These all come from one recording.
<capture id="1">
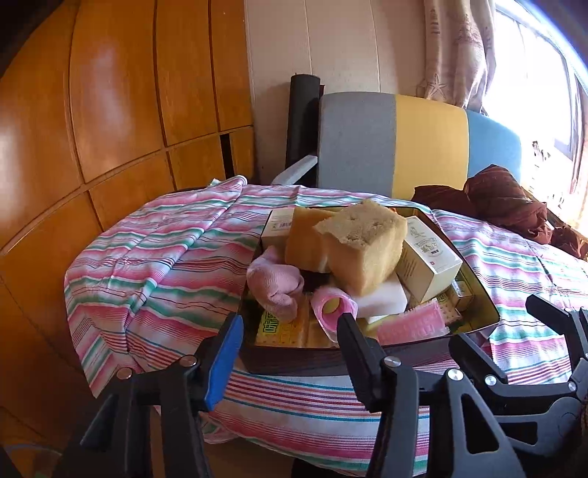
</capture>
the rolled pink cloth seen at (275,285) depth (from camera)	20.8 cm
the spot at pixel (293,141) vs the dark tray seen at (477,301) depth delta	91.0 cm
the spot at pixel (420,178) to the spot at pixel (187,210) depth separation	32.4 cm
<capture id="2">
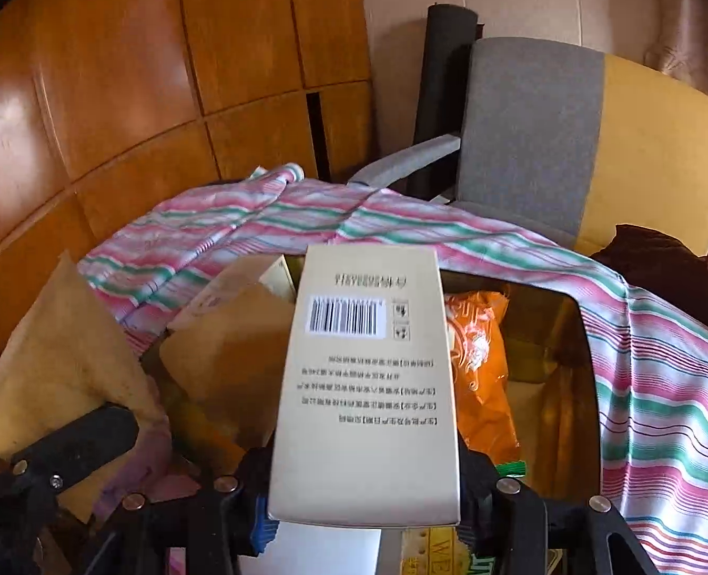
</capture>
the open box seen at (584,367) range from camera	14.4 cm
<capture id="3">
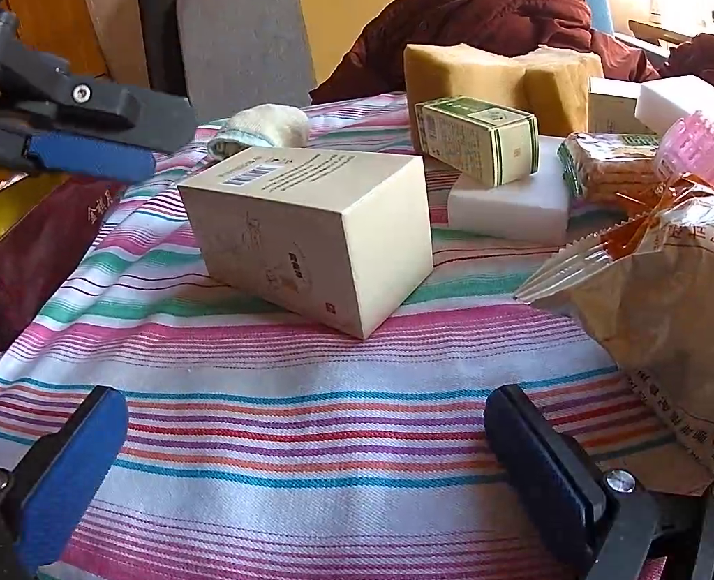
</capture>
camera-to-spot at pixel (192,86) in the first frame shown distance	74.1 cm
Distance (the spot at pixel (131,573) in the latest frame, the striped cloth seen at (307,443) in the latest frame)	6.6 cm
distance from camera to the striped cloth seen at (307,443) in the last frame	12.0 cm
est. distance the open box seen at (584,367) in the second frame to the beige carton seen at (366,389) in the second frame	13.9 cm
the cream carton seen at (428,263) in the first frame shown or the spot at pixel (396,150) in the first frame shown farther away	the spot at pixel (396,150) in the first frame shown
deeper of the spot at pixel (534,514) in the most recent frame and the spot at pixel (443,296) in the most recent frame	the spot at pixel (443,296) in the most recent frame
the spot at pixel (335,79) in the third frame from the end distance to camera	98.6 cm
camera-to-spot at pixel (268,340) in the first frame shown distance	21.3 cm
